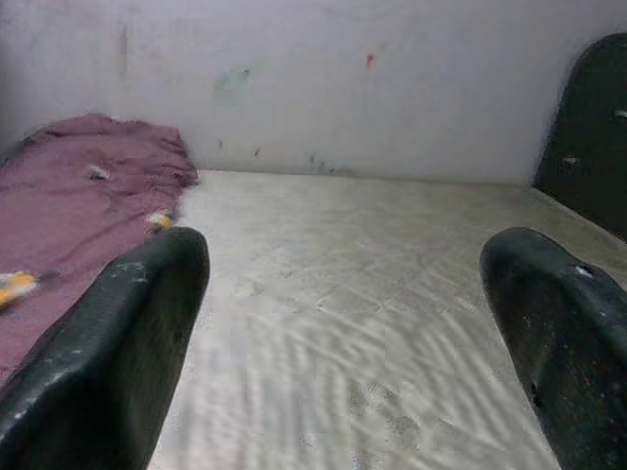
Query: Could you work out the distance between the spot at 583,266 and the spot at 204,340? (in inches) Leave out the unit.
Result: 26.4
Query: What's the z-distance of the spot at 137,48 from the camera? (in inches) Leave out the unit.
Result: 47.6
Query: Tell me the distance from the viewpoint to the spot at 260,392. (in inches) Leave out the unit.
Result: 24.1
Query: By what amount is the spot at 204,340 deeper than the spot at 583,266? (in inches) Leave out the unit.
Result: 24.2
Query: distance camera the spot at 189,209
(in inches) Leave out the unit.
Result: 43.5
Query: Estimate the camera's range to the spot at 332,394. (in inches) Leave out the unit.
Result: 24.5
